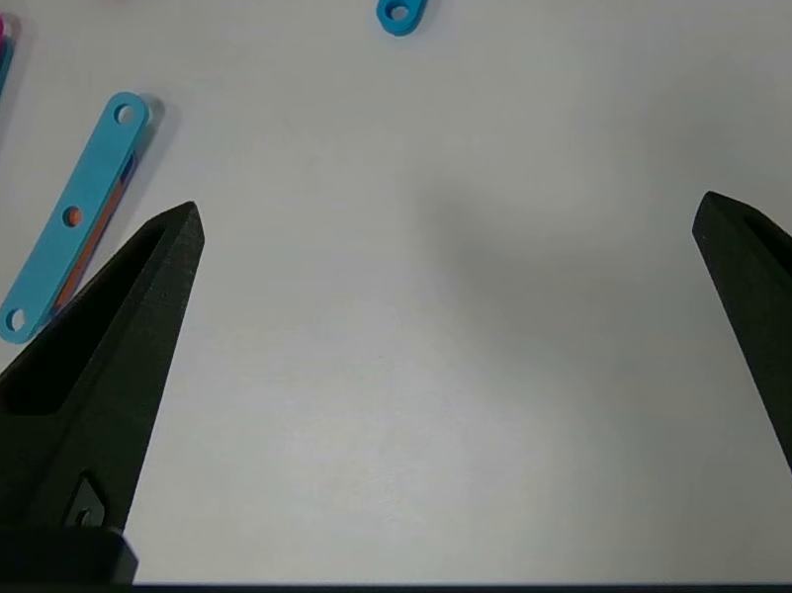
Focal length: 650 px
<question>Tell me the actual length of the long blue holed strip near <44, 285>. Report lengths in m. Number only.</question>
<answer>0.117</answer>
<question>Is the breadth of the long blue holed strip near <44, 285> smaller than 0.035 m?</question>
<answer>yes</answer>
<question>distance camera the long blue holed strip near <44, 285>
Report lengths in m. Number only.</question>
<answer>0.275</answer>
